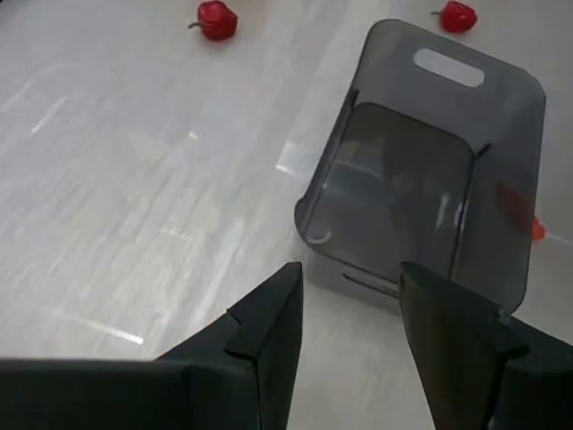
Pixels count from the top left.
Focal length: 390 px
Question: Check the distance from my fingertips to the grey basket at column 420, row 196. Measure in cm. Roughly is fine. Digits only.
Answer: 23

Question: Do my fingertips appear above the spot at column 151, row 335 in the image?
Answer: yes

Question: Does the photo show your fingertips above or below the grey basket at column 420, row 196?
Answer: below

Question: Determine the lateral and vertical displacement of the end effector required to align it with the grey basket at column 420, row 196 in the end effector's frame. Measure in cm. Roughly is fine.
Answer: 8 to the right and 4 down

